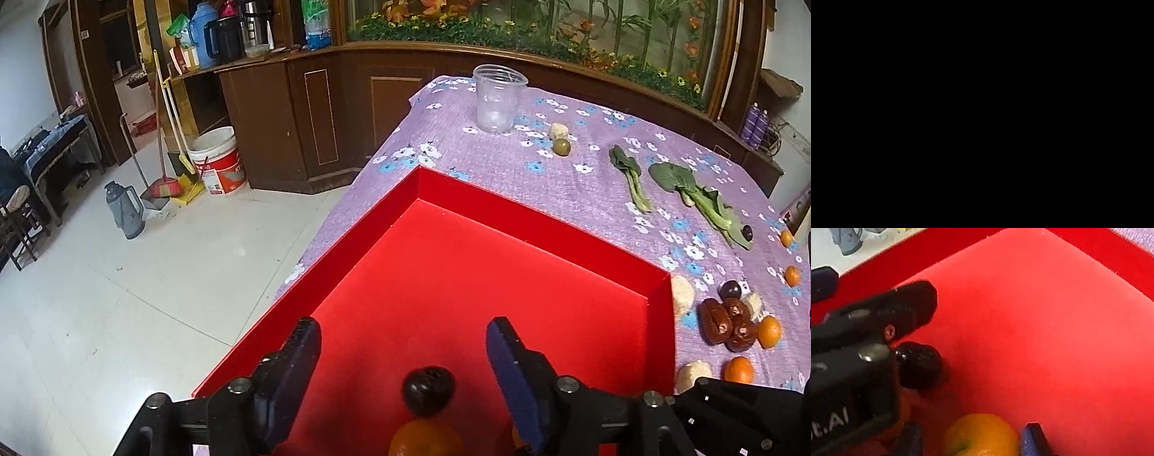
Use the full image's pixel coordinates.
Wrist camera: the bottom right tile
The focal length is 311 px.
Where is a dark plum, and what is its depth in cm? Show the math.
Location: (919, 364)
Endpoints: (916, 342), (925, 393)
Size in pixels = sqrt((925 - 916)^2 + (393 - 342)^2) = 52 px
Actual size ≈ 2.9 cm
Depth = focal length * actual size / size in pixels = 311 * 2.9 / 52 = 17.3 cm
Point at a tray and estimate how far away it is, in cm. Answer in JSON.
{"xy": [1151, 285], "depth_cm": 17.3}
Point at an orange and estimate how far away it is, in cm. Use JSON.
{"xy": [983, 452], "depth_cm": 12.2}
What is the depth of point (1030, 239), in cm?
24.0
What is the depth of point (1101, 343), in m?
0.17
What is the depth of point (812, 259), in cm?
215.8
